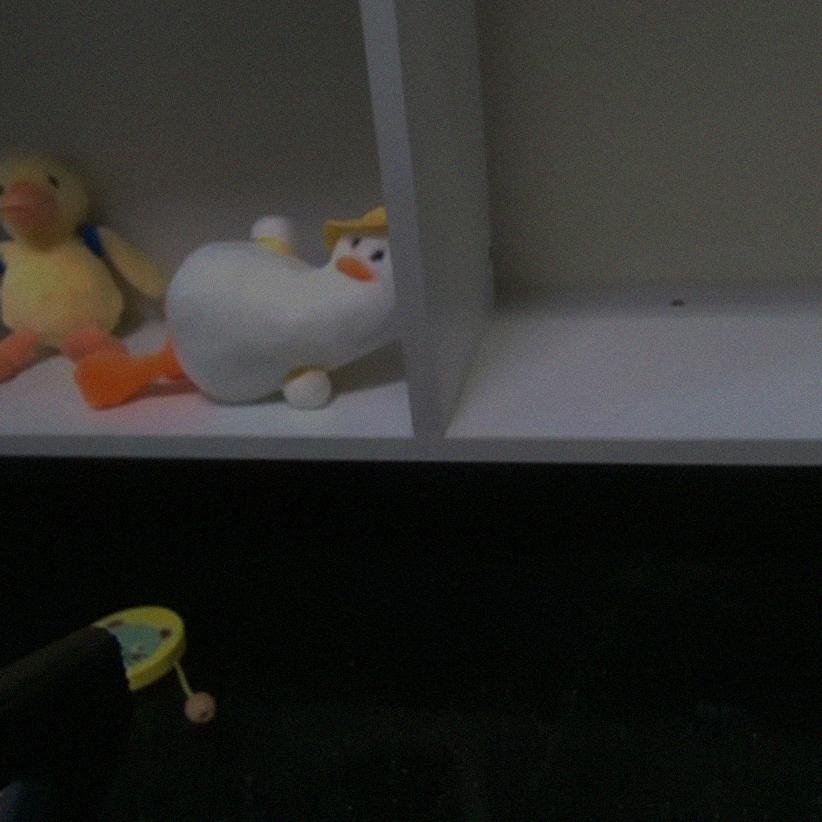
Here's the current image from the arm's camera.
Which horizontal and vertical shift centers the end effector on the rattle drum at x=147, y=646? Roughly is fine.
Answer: left: 15 centimeters, then down: 17 centimeters
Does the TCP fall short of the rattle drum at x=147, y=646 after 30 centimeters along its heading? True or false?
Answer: false
